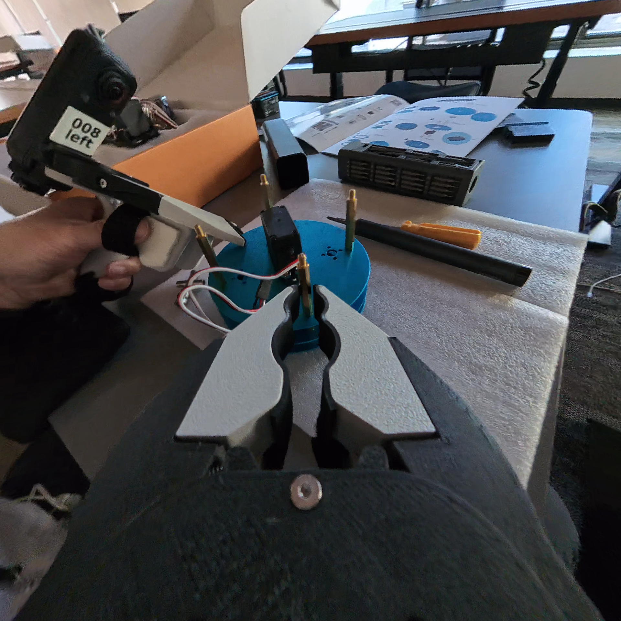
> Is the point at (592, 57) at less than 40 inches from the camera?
No.
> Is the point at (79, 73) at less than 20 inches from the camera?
Yes.
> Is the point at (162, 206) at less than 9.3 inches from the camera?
Yes.
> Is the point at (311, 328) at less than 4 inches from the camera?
No.
